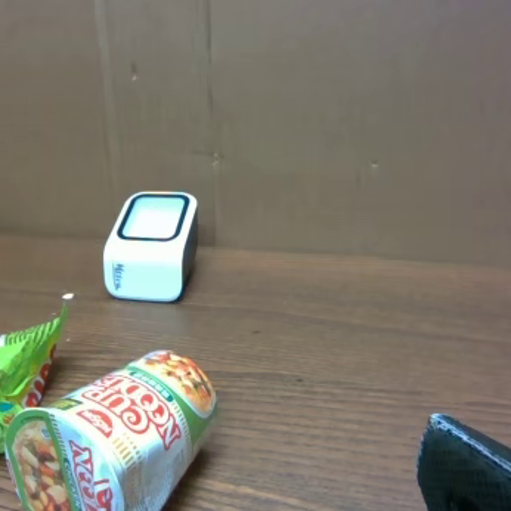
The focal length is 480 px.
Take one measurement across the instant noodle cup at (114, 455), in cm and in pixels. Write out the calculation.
Actual size ≈ 12.5 cm
Opposite edges: (21, 498), (216, 410)
Size in the image = √((216 − 21)² + (498 − 410)²) = 214 px
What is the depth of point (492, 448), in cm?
7.6
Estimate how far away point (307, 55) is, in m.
0.53
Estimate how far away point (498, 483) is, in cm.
7.1
